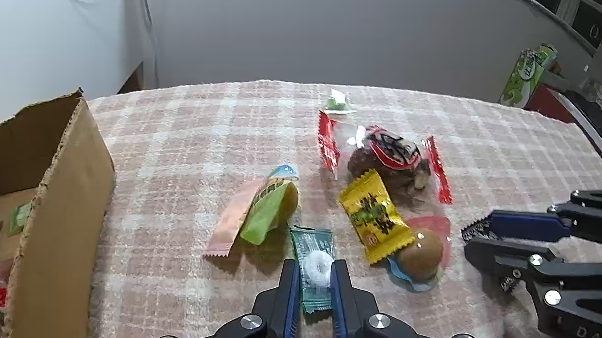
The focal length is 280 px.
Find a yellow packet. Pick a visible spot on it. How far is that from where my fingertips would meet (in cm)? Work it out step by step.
Where the fingertips would meet: pixel (314, 270), depth ≈ 13.1 cm
Yellow packet: pixel (382, 230), depth ≈ 13.8 cm
Ahead = object depth - fingertip depth = 13.8 - 13.1 = 0.7 cm
Right of the fingertips ≈ 3.4 cm
Down from the fingertips ≈ -1.8 cm
Total distance = sqrt(ahead^2 + right^2 + down^2) = sqrt(0.7^2 + 3.4^2 + (-1.8)^2) = 3.9 cm
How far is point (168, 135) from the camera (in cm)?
18.4
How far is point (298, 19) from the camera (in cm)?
54.3
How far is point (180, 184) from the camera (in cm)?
15.7
